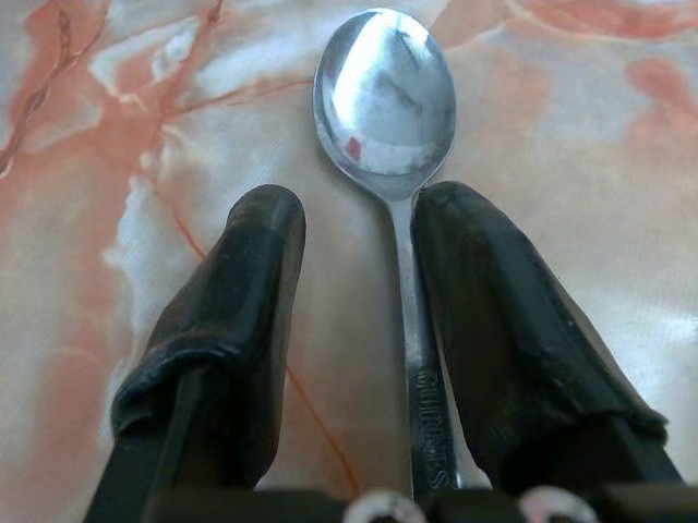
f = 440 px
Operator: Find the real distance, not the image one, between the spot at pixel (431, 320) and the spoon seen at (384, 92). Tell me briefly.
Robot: That's roughly 7.1 centimetres.
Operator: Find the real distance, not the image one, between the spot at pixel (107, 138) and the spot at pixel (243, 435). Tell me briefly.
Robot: That's roughly 11.2 centimetres.
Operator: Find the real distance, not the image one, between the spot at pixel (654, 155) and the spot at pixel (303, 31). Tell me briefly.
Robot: That's roughly 12.2 centimetres.
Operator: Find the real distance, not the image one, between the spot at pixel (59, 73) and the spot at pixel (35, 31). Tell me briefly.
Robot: That's roughly 3.0 centimetres.
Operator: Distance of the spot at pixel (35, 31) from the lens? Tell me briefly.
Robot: It's 16.6 centimetres away.
